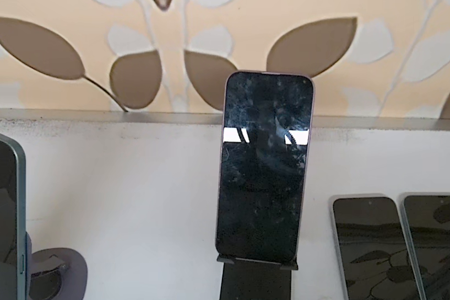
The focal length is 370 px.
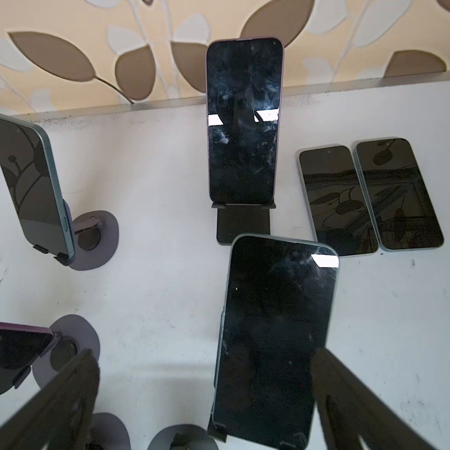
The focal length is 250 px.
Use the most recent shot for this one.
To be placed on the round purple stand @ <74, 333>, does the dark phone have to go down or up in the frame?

down

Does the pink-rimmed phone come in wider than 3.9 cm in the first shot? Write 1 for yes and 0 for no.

1

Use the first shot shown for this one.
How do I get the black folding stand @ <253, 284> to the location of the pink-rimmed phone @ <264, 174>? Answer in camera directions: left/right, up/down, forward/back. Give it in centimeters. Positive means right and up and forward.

[+0.3, +10.1, -7.1]

